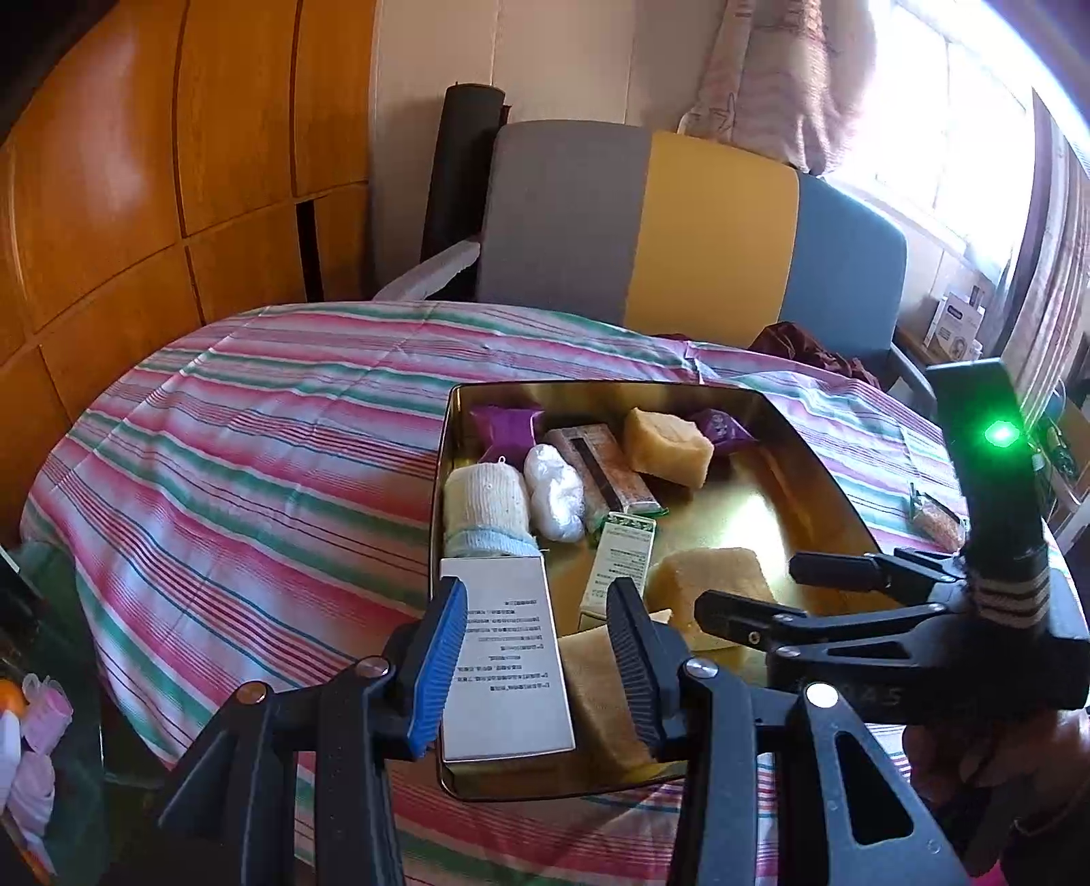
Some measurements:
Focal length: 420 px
Input: Versus the yellow sponge located at (667, 447), is the striped cloth located at (236, 503) further right or further left in the image?
1) right 2) left
Output: 2) left
Input: The dark red cloth located at (781, 339) stays put; to reach it, must the yellow sponge located at (667, 447) move farther from the camera or closer to it?
1) closer 2) farther
Output: 2) farther
Input: For the striped cloth located at (236, 503) to end up at the dark red cloth located at (781, 339), does it shift right or left?
1) left 2) right
Output: 2) right
Input: When the striped cloth located at (236, 503) is moved over to the dark red cloth located at (781, 339), does it end up farther from the camera or closer to it?
1) closer 2) farther
Output: 2) farther
Input: is the yellow sponge located at (667, 447) less than 30 mm across
1) Yes 2) No
Output: 2) No
Input: Picture-wise, does getting the dark red cloth located at (781, 339) to the striped cloth located at (236, 503) require moving it down or up?
1) up 2) down
Output: 2) down
